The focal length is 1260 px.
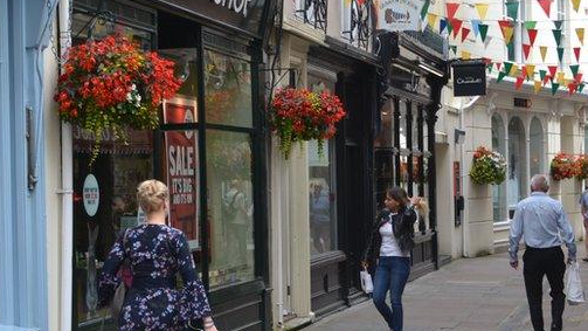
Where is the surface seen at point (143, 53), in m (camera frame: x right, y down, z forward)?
(-1.08, -0.81, 9.11)

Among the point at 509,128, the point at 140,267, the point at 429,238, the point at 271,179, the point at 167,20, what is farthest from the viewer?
the point at 509,128

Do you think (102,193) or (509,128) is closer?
(102,193)

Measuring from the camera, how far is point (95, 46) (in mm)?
8747

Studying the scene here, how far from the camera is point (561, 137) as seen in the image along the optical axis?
34156 millimetres

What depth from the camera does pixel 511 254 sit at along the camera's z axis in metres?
13.3

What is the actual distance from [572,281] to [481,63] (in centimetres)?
1056

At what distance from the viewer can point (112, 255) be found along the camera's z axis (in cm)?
767

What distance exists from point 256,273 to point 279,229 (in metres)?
1.00

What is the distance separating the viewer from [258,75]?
44.0 ft

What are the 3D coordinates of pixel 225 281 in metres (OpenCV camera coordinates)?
(-0.69, 1.16, 12.60)

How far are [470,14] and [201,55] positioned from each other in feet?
50.6

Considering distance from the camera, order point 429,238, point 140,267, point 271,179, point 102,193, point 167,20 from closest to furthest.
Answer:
1. point 140,267
2. point 102,193
3. point 167,20
4. point 271,179
5. point 429,238

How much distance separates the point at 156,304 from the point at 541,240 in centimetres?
639

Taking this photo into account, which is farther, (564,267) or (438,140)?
(438,140)

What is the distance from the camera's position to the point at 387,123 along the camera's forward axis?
19.9m

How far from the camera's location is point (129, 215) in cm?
1045

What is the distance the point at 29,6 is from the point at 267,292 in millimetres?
5600

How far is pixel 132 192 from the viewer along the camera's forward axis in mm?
10595

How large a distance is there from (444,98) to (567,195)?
9618 millimetres

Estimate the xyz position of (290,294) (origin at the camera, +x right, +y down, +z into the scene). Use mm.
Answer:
(-41, 1498, 14671)

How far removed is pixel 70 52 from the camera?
8756 millimetres

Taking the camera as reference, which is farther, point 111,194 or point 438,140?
point 438,140
